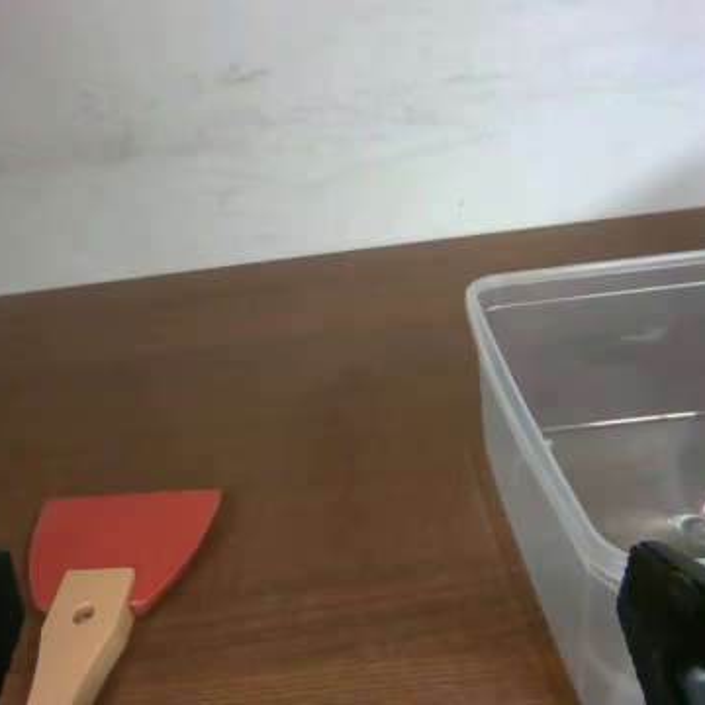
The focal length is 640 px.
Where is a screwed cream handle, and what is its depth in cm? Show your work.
Pixel: (91, 619)
Edges: (42, 629), (124, 645)
Apparent size = √((124 − 42)² + (645 − 629)²) = 84 px
Physical size ≈ 3.6 cm
Distance from the camera = focal length × physical size / apparent size = 640 × 3.6 / 84 = 27.4 cm
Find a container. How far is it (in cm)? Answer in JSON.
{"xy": [678, 365], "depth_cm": 34.6}
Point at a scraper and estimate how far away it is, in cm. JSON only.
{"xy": [116, 541], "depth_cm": 31.3}
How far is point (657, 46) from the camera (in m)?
0.539
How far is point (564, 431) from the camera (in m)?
0.365
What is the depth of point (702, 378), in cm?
35.1
